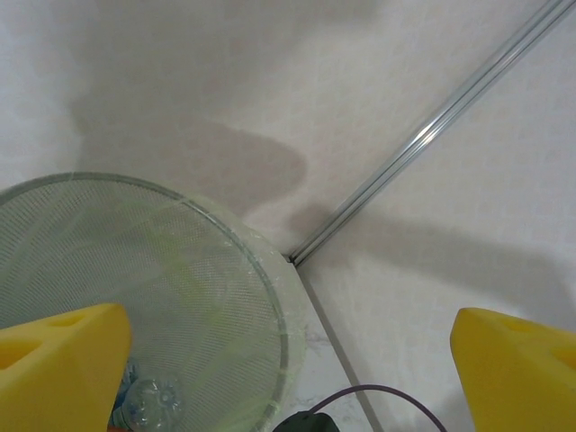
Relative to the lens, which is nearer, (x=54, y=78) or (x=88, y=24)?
(x=88, y=24)

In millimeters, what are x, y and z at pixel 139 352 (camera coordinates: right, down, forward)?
(-198, 185, 470)

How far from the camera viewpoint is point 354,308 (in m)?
0.887

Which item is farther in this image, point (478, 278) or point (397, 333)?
point (397, 333)

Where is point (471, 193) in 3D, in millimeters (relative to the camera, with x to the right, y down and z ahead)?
(388, -45, 738)

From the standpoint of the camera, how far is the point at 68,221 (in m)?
0.326

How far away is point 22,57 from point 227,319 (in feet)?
1.246

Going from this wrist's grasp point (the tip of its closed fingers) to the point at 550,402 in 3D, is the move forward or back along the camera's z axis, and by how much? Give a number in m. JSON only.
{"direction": "back", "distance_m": 0.035}

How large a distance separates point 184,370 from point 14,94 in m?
0.393

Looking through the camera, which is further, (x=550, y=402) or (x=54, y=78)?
(x=54, y=78)

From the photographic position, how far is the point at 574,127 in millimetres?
632

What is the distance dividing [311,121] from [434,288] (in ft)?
1.449

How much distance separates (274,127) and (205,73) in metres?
0.165

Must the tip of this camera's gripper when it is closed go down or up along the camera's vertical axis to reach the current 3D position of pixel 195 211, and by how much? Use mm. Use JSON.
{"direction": "up", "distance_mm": 33}

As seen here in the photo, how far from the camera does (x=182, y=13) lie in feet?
1.402

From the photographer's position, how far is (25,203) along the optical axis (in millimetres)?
265

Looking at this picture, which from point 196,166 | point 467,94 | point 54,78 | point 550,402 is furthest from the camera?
point 467,94

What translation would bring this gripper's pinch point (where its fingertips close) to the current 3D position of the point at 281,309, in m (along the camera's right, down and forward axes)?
(-0.007, 0.066, 0.260)

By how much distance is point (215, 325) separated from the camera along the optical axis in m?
0.403

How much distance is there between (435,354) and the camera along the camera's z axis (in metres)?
0.733

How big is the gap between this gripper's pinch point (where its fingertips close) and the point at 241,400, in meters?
0.258

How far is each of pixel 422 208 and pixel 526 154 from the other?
0.742ft

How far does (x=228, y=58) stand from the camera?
495 millimetres

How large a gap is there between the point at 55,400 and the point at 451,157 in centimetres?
83.6

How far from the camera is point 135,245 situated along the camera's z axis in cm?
39.4

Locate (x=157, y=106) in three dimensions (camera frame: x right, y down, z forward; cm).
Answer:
(-18.7, -15.7, 51.0)

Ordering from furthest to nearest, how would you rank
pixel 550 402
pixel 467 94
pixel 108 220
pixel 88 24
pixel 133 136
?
1. pixel 467 94
2. pixel 133 136
3. pixel 88 24
4. pixel 108 220
5. pixel 550 402
